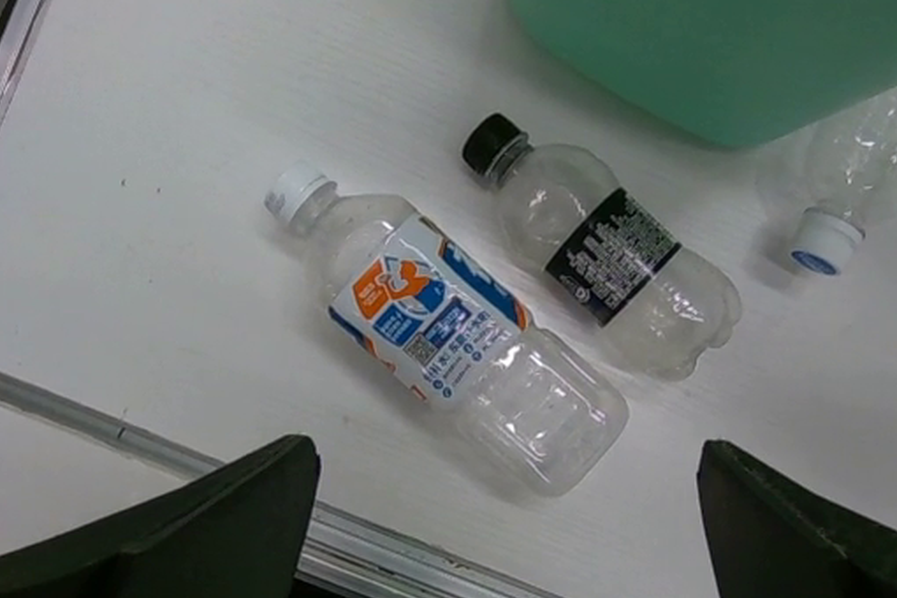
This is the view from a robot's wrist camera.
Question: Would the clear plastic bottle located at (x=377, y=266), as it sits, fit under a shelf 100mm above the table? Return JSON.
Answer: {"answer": true}

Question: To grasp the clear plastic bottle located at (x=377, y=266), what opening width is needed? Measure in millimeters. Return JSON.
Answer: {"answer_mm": 61}

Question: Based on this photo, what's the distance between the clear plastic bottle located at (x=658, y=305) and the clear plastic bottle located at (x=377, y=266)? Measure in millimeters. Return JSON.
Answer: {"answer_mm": 127}

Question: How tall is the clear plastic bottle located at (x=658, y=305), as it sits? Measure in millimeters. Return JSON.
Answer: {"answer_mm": 60}

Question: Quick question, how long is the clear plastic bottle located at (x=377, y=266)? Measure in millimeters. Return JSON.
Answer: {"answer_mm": 193}

